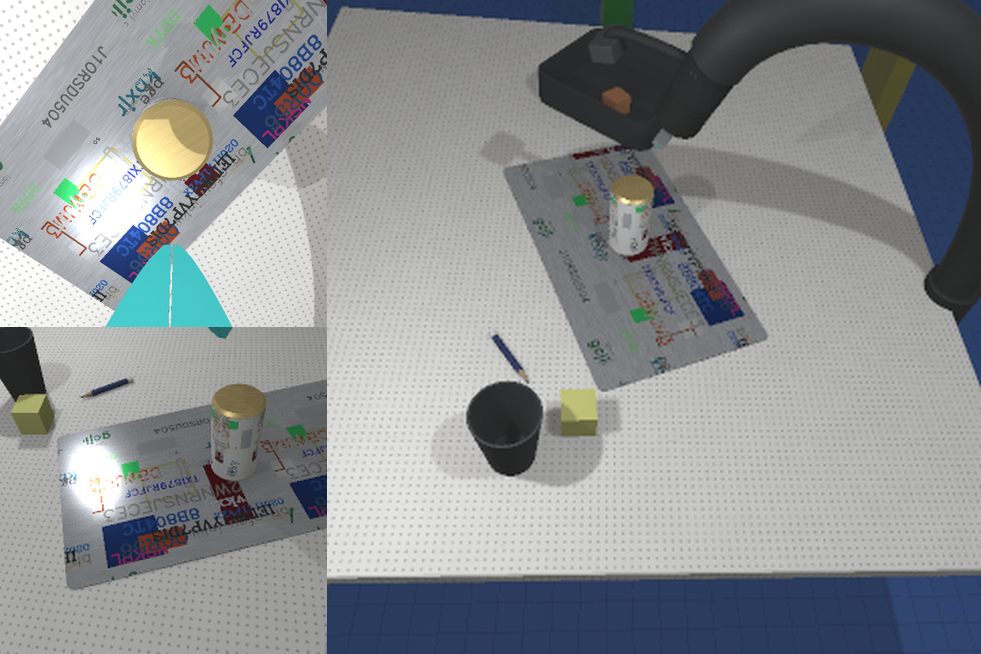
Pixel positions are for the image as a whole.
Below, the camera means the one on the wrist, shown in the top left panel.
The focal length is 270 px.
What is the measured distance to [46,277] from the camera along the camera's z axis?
15.26 inches

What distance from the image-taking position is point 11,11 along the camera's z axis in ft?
0.990

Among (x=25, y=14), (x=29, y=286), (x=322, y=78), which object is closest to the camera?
(x=25, y=14)

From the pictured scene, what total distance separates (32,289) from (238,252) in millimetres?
294

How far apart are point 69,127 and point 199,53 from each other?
177mm

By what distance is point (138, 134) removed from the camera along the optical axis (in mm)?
215

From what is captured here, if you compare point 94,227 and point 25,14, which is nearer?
point 25,14

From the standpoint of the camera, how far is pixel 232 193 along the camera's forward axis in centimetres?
36.1

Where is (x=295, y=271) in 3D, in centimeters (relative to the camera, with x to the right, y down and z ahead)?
(19.6, 16.2, 39.9)

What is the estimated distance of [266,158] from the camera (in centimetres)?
35.0

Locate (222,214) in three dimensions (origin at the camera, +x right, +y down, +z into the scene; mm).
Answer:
(81, 71, 371)

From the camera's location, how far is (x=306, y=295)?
16.14 inches

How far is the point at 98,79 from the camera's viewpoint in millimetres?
320

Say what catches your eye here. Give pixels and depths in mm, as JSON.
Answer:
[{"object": "can", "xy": [172, 139], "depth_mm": 217}, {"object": "bolt", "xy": [250, 154], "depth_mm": 344}]

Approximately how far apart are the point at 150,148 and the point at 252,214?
21.9 cm

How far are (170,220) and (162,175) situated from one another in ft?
0.524

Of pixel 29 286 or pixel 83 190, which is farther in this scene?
pixel 29 286

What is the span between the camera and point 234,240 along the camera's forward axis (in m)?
0.382
